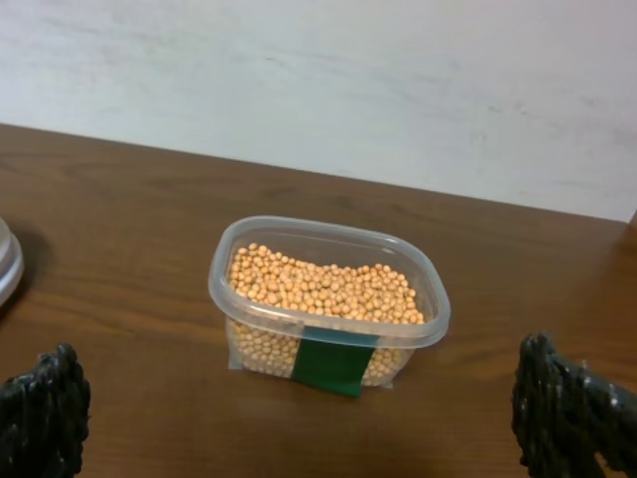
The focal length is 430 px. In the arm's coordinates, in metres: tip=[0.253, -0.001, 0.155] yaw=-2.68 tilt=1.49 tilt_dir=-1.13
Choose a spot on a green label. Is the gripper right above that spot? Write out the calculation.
Green label: pixel (336, 365)
Where the gripper would land: below the image
Error right in the image ≈ 0.046 m
Error up in the image ≈ 0.136 m
Image right, in the arm's axes = (cos(yaw), sin(yaw)) = (cos(-2.68), sin(-2.68)) = (-0.895, -0.445)
Image up, in the arm's axes = (-sin(yaw), cos(yaw)) = (0.445, -0.895)
Move = error right * image right + error up * image up = 0.046 * (-0.895, -0.445) + 0.136 * (0.445, -0.895) = (0.019, -0.142) m
Target = tip + move = (0.253, -0.001) + (0.019, -0.142) = (0.272, -0.143) m
Length of the move = sqrt(0.019^2 + (-0.142)^2) = 0.143 m
Lined up (within 0.02 m)? 0.143 >= 0.02, so no
